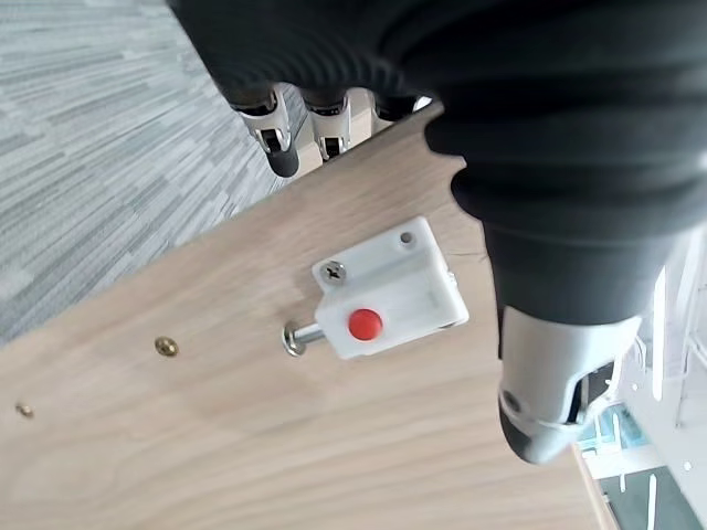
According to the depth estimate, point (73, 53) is 986 millimeters from the camera.
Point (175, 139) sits 1262 millimeters from the camera.
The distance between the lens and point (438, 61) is 54 millimeters.
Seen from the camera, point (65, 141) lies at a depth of 886 millimeters.
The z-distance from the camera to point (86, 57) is 1024 millimeters.
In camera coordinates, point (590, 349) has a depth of 62 millimeters.
